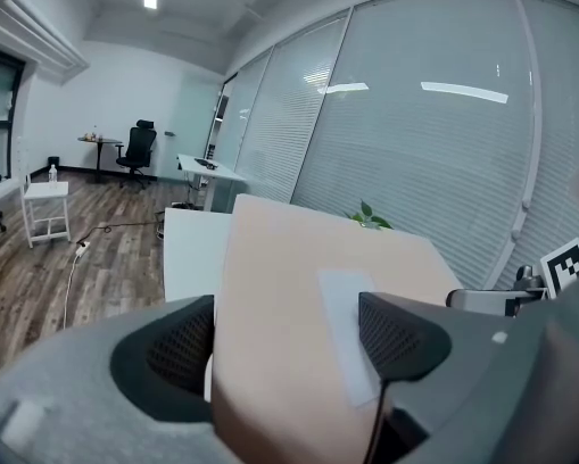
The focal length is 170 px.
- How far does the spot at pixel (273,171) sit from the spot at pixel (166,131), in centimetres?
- It comes to 309.1 centimetres.
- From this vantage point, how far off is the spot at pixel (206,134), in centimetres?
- 315.4 centimetres or so.
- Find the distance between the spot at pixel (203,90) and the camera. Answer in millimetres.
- Close to 2632 millimetres.
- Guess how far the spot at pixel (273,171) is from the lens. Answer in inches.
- The spot at pixel (273,171) sits about 51.0 inches away.
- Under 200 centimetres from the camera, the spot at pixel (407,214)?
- Yes.
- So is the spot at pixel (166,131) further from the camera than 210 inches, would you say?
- No.
